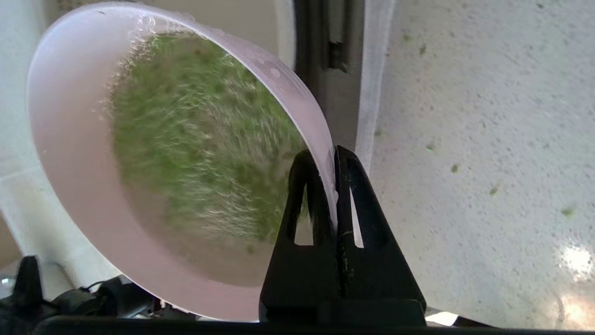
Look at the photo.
Q1. I'd like to know the distance between the surface at column 477, row 220 and the surface at column 413, row 35. (in cm)
A1. ~21.4 centimetres.

Q2. How much distance separates the camera from the surface at column 420, row 49, in cm?
A2. ~29.5 centimetres.

Q3. Check which of the surface at column 477, row 220 and the surface at column 319, row 14 is farther from the camera.
A3. The surface at column 477, row 220.

Q4. Along the viewing direction, how far away is the surface at column 486, row 139, in cm?
A4. ~30.0 centimetres.

Q5. What's the spatial distance between the surface at column 319, row 14 and the surface at column 486, row 139, in cm?
A5. ~20.6 centimetres.

Q6. What's the straight distance from the surface at column 420, row 49 over to the surface at column 524, row 285, in cm?
A6. ~28.8 centimetres.

